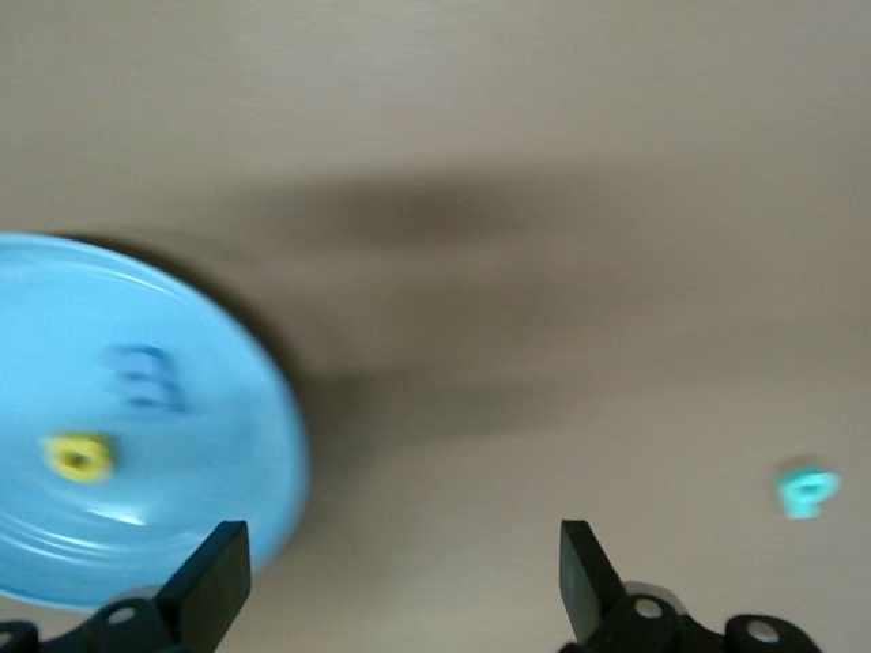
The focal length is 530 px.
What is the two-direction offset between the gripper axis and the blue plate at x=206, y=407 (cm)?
Left by 10.1 cm, then up by 1.9 cm.
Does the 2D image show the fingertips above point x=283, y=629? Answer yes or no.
Yes.
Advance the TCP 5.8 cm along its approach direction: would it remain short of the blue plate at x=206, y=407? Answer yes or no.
Yes.
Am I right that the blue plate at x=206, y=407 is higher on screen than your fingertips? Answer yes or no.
Yes.
